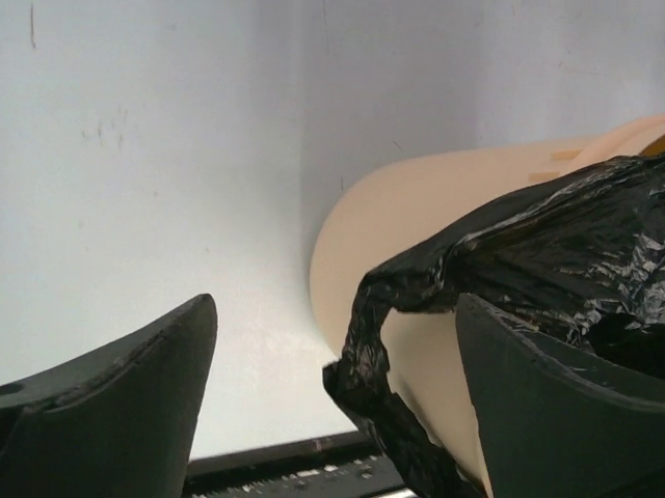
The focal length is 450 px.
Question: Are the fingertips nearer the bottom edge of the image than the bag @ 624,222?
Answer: Yes.

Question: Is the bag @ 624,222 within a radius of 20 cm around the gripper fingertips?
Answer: Yes.

